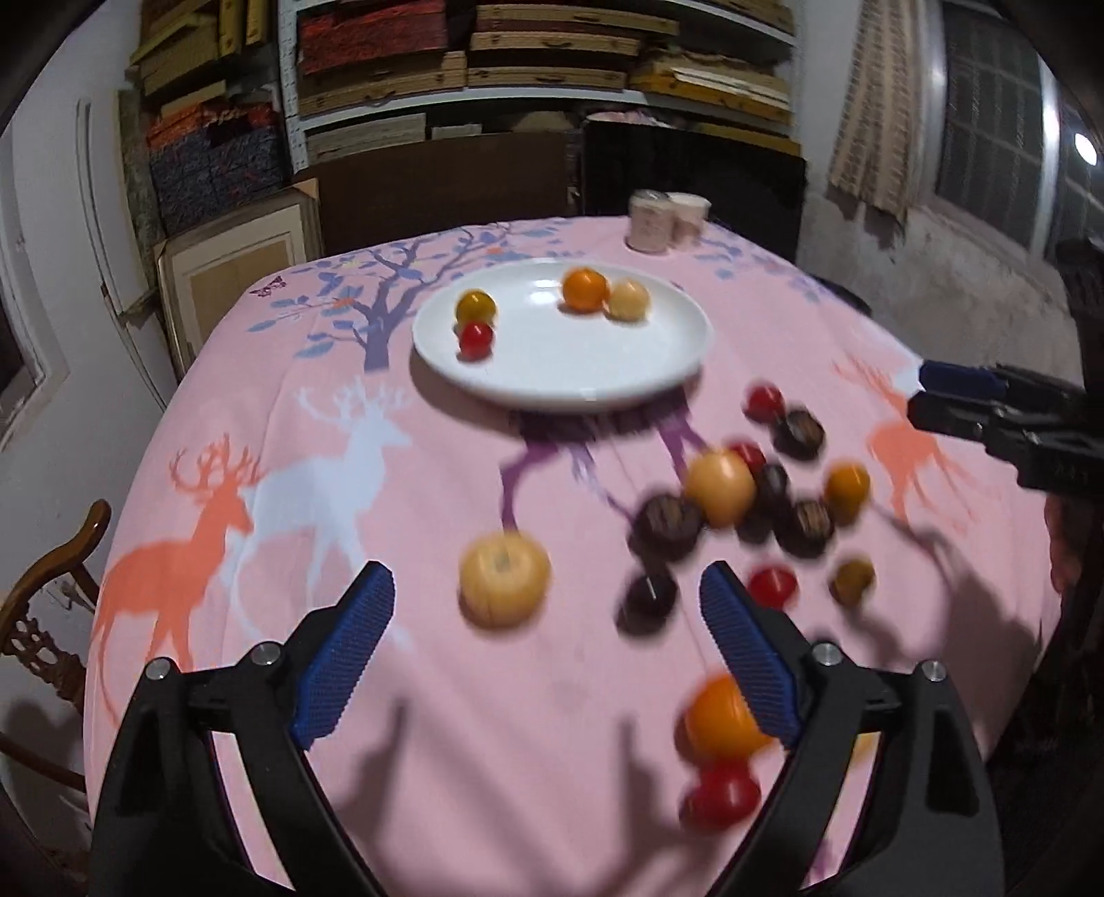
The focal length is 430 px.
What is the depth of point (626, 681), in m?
0.175
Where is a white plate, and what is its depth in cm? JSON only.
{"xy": [587, 376], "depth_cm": 33.2}
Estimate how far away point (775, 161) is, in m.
1.199
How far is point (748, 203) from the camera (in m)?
1.321
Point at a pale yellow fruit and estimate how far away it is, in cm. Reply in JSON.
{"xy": [628, 299], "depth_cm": 37.6}
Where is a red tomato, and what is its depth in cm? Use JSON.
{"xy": [475, 339], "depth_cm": 32.8}
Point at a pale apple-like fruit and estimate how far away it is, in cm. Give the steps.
Pixel: (505, 582)
Edge pixels: (458, 580), (551, 580)
Size in the image = 551 − 458 = 93 px
Physical size ≈ 4.3 cm
Depth = focal length × physical size ÷ size in the image = 430 × 4.3 ÷ 93 = 19.9 cm
